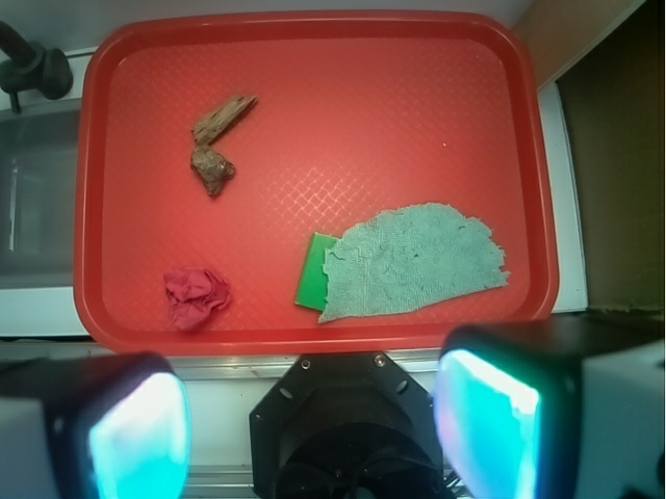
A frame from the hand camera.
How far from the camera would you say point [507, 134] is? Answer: 12.7 in
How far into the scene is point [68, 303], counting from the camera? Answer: 12.4 in
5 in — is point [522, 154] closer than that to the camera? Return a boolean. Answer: False
